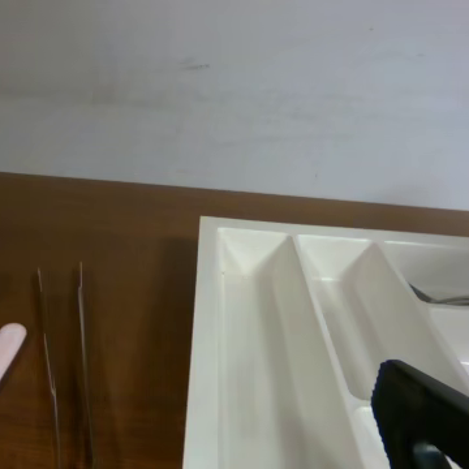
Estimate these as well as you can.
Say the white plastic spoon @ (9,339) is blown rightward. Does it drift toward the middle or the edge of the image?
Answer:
The middle.
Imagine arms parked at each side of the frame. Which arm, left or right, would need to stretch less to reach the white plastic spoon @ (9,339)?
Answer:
Left.
